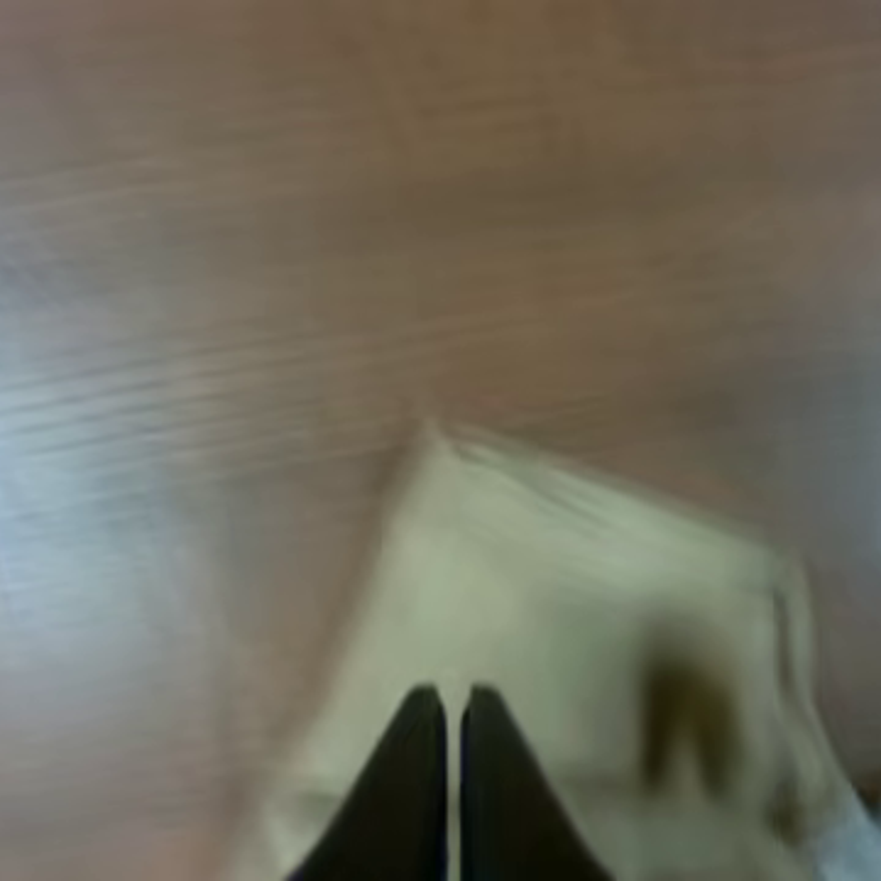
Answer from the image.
1. Would a move to the left bring the gripper in line with the cream garment seen at (549,571)? Write 1 for yes and 0 for no.
0
2. What is the depth gap between the gripper fingertips and the cream garment seen at (549,571), along the approach direction only? Round it. Tell me briefly.
5 cm ahead.
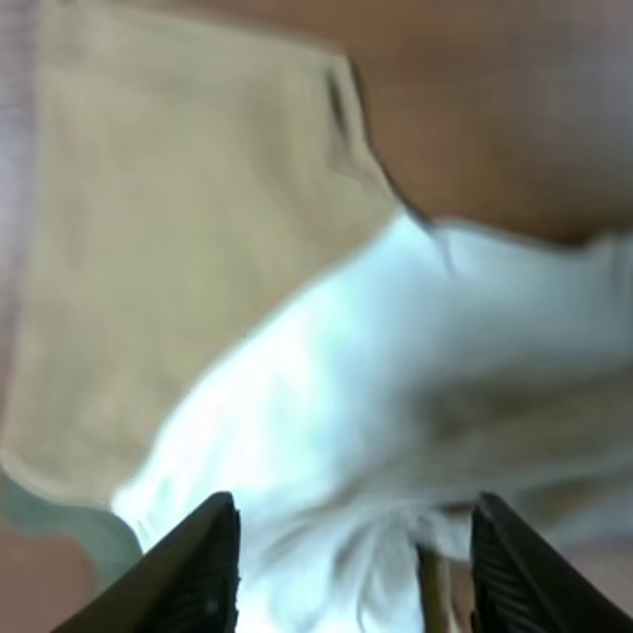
3. Would a move to the left bring the gripper in line with the cream garment seen at (626,380)? Write 1 for yes and 0 for no.
0
4. What is the depth gap between the gripper fingertips and the cream garment seen at (626,380), along the approach direction only? Round it. Tell me briefly.
11 cm ahead.
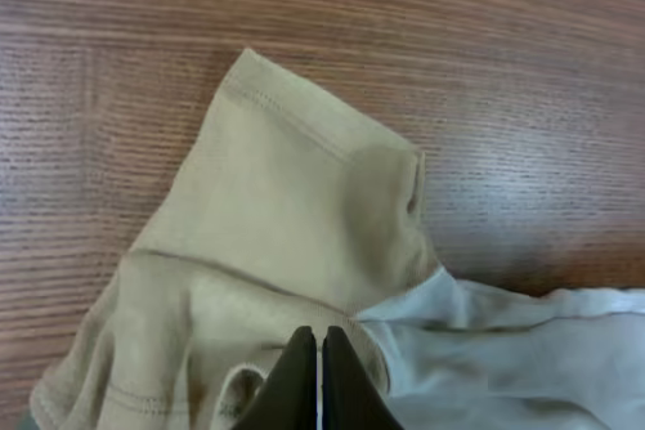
5. Would a move to the left bring the gripper in line with the cream garment seen at (281,242)? Write 1 for yes and 0 for no.
1
6. What is the depth gap between the gripper fingertips and the cream garment seen at (281,242), along the approach direction only? Round it. Tell me briefly.
5 cm ahead.
